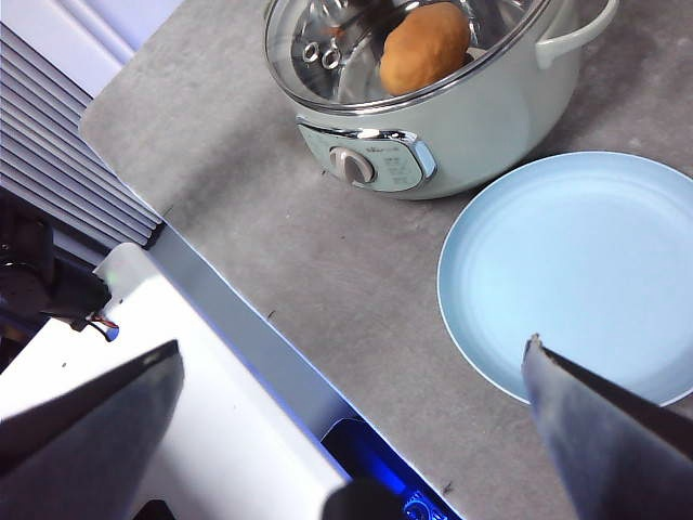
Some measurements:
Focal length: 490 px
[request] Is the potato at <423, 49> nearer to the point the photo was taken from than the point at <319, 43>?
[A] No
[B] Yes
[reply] B
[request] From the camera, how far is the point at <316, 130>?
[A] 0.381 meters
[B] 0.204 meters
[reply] A
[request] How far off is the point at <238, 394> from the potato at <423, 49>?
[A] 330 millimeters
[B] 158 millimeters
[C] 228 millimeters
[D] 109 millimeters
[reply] A
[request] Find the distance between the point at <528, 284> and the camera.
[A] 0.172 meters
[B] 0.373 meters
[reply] B
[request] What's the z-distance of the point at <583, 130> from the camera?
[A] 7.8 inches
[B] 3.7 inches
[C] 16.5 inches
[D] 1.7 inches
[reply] C
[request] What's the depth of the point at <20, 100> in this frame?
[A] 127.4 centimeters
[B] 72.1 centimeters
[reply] A
